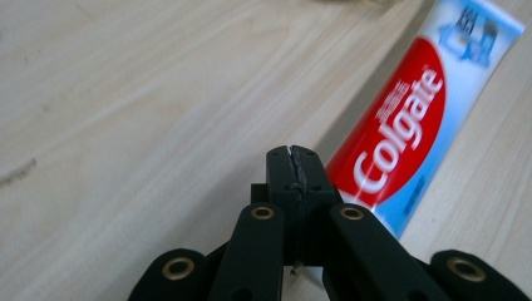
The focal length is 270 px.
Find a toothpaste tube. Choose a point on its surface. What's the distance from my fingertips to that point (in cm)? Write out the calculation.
Where the fingertips would meet: pixel (289, 168), depth: about 11.4 cm
Toothpaste tube: pixel (383, 166), depth: about 11.6 cm
Forward = object depth - fingertip depth = 11.6 - 11.4 = 0.2 cm
Right of the fingertips: about 4.0 cm
Down from the fingertips: about -0.1 cm
Distance = sqrt(forward^2 + right^2 + down^2) = sqrt(0.2^2 + 4.0^2 + (-0.1)^2) = 4.0 cm
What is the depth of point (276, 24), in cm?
16.8
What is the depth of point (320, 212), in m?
0.078
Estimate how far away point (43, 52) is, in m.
0.148
